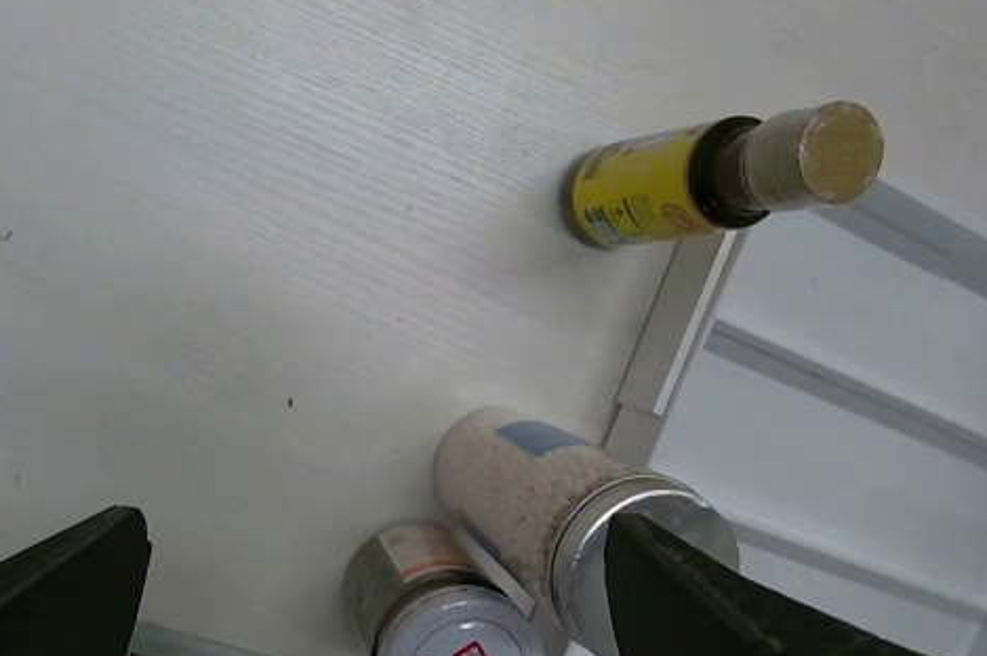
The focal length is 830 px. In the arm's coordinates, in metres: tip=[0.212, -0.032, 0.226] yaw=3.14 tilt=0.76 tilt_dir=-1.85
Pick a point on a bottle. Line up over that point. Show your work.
Bottle: at (703, 177)
Where the gripper would land: (267, 399)
Gap right in the image ≈ 0.132 m
Gap up in the image ≈ 0.081 m
Image right, in the arm's axes = (cos(yaw), sin(yaw)) = (cos(3.14), sin(3.14)) = (-1.000, 0.002)
Image up, in the arm's axes = (-sin(yaw), cos(yaw)) = (-0.002, -1.000)
Move = gap right × image right + gap up × image up = 0.132 × (-1.000, 0.002) + 0.081 × (-0.002, -1.000) = (-0.132, -0.081) m
Goal = tip + move = (0.212, -0.032) + (-0.132, -0.081) = (0.080, -0.113) m
Distance to move = √((-0.132)² + (-0.081)²) = 0.155 m
Lined up before moving (within 0.02 m)? 0.155 ≥ 0.02, so no
